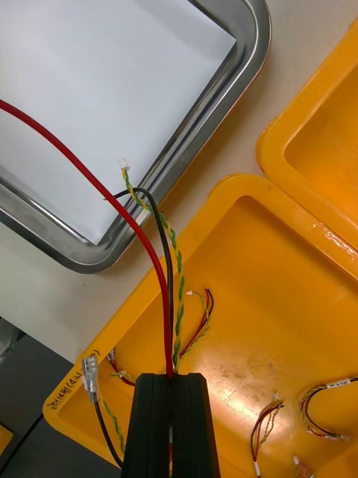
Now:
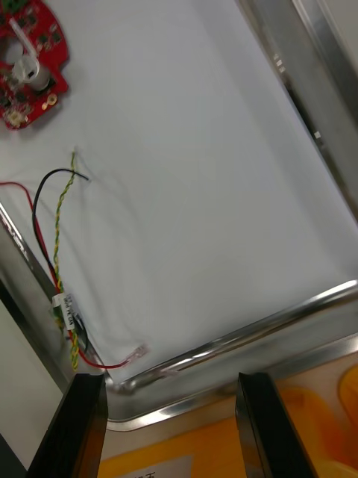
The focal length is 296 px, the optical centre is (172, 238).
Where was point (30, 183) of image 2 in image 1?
out of view
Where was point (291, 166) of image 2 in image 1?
out of view
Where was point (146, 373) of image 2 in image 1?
[114, 224]
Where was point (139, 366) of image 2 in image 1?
[107, 221]
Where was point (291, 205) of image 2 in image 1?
[152, 25]
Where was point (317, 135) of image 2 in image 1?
out of view
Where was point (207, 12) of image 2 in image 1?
out of view
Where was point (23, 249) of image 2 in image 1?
out of view
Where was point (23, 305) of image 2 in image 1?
out of view
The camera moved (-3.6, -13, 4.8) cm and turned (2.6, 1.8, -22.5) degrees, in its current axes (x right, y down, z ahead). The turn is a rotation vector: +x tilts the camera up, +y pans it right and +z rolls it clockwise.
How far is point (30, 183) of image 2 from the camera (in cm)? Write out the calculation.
In image 1: out of view, so can't triangulate
Estimated depth ≈ 21.8 cm
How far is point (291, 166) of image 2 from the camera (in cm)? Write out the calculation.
In image 1: out of view, so can't triangulate
Estimated depth ≈ 18.3 cm
